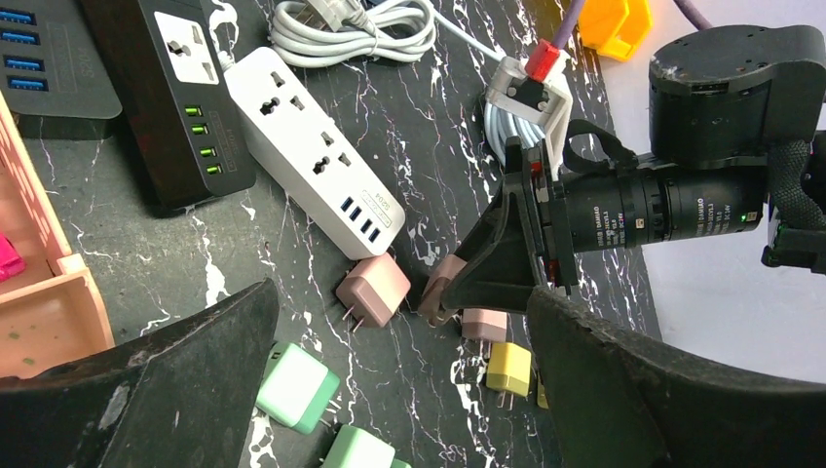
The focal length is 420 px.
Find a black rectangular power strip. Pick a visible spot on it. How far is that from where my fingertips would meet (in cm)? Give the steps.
Where the fingertips would meet: pixel (398, 288), depth ≈ 14.9 cm
Black rectangular power strip: pixel (150, 33), depth ≈ 20.0 cm
Ahead = object depth - fingertip depth = 20.0 - 14.9 = 5.1 cm
Right of the fingertips ≈ -12.0 cm
Down from the fingertips ≈ -11.6 cm
Total distance = √(ahead² + right² + down²) = √(5.1² + (-12.0)² + (-11.6)²) = 17.5 cm
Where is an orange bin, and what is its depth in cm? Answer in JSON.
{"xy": [615, 19], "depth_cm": 64.6}
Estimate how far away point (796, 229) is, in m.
0.22
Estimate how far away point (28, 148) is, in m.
0.21
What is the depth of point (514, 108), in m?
0.25
